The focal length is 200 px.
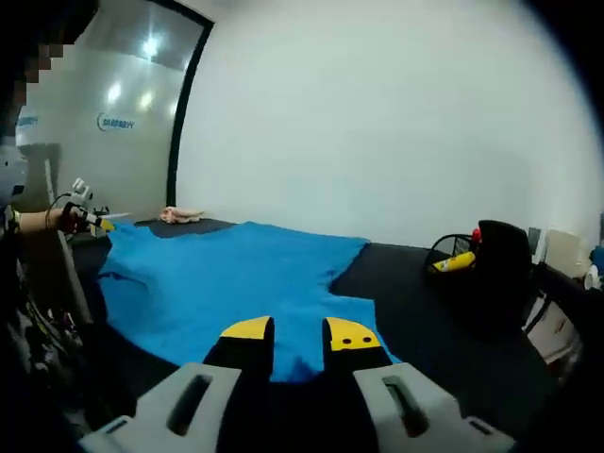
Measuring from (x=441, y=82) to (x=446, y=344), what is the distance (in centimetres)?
81.5

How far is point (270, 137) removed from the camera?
75.8cm

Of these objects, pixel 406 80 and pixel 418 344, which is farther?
pixel 406 80

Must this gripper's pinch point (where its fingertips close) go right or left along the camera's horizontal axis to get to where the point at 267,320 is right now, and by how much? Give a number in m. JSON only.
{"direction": "left", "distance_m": 0.029}

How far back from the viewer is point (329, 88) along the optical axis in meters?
0.631

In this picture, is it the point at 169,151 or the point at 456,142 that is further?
the point at 169,151

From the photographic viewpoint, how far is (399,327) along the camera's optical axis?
20.2cm

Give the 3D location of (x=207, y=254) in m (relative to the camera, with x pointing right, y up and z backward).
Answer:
(-0.212, -0.063, -0.414)

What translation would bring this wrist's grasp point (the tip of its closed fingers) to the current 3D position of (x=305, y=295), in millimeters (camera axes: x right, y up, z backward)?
(-5, -43, -143)

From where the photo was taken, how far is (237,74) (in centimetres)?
78.4

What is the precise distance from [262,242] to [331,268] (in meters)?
0.238

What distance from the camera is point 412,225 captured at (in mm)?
593

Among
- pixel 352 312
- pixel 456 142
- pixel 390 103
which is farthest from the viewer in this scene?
pixel 390 103

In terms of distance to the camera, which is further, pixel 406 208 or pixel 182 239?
pixel 406 208

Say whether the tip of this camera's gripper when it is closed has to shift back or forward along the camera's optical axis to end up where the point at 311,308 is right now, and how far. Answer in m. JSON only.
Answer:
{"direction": "forward", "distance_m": 0.108}

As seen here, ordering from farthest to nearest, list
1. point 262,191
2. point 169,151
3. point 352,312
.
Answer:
point 169,151 → point 262,191 → point 352,312

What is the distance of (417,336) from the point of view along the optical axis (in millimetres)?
178

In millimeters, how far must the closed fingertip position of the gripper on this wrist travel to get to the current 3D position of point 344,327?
36

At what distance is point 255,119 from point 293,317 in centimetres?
82.6

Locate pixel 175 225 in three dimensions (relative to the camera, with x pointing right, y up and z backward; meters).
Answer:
(-0.540, 0.006, -0.736)

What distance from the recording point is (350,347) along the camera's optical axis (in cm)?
7.4

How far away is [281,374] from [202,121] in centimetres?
118.5

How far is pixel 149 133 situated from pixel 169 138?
0.506ft

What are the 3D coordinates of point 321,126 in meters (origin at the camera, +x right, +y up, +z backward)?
(0.075, 0.367, -0.670)

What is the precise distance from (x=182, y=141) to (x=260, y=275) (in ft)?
3.652

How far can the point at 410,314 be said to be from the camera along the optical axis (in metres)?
0.226

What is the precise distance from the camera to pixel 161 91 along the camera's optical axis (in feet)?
2.560
